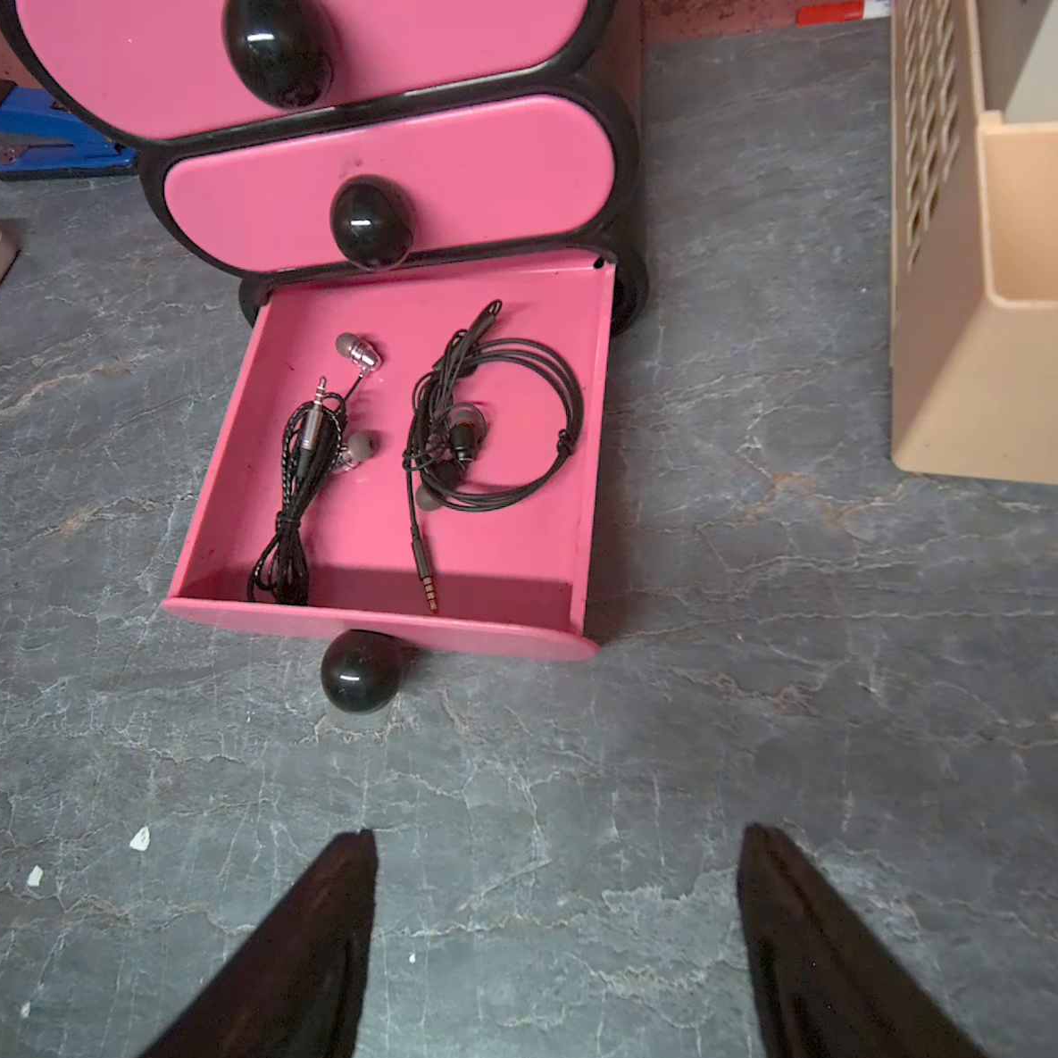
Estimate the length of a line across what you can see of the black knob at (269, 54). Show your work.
Actual span ~ 2.7 cm
Edge pixels: (229, 54), (327, 54)
Apparent span = 327 - 229 = 98 px
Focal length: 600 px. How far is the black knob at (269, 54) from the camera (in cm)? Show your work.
Distance = focal length * actual span / apparent span = 600 * 2.7 / 98 = 16.5 cm
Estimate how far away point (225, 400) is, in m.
0.340
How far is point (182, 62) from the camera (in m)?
0.194
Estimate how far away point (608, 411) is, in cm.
28.6
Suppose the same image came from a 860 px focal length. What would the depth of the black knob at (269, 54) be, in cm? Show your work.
Distance = focal length * actual span / apparent span = 860 * 2.7 / 98 = 23.7 cm
